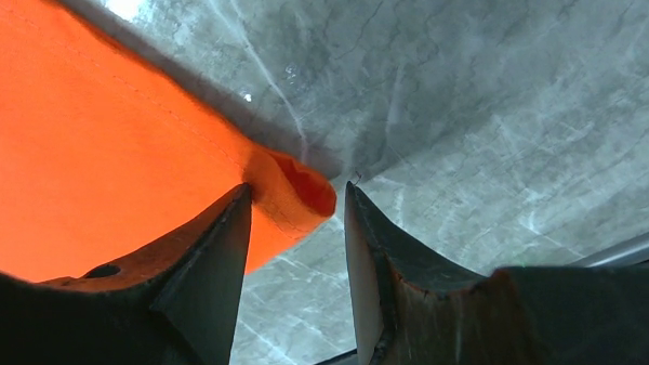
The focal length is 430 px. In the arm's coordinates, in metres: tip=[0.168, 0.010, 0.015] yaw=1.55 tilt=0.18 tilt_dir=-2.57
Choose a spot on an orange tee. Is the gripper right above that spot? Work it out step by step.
Orange tee: pixel (88, 155)
Where the gripper would land: (296, 195)
Offset right in the picture ≈ -0.075 m
Offset up in the picture ≈ 0.010 m
Picture right, in the arm's axes = (cos(yaw), sin(yaw)) = (cos(1.55), sin(1.55)) = (0.021, 1.000)
Picture up, in the arm's axes = (-sin(yaw), cos(yaw)) = (-1.000, 0.021)
Move = offset right · picture right + offset up · picture up = -0.075 · (0.021, 1.000) + 0.010 · (-1.000, 0.021) = (-0.012, -0.075) m
Goal = tip + move = (0.168, 0.010) + (-0.012, -0.075) = (0.156, -0.065) m
Distance to move = √((-0.012)² + (-0.075)²) = 0.076 m
Lined up (within 0.02 m)? 0.076 ≥ 0.02, so no
